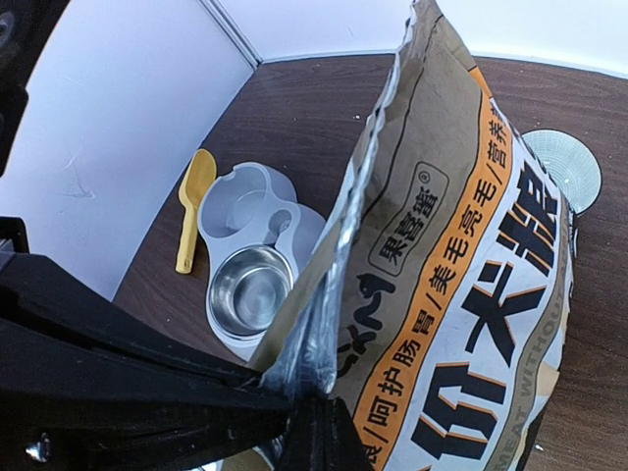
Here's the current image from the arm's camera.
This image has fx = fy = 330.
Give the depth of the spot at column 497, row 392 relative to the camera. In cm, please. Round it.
About 12 cm.

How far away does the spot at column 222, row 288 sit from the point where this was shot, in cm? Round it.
About 42 cm.

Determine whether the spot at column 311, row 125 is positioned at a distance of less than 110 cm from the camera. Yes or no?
Yes.

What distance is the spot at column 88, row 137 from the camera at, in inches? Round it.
About 21 in.

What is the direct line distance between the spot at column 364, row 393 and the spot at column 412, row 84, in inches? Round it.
About 4 in.

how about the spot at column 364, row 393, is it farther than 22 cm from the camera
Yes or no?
No.

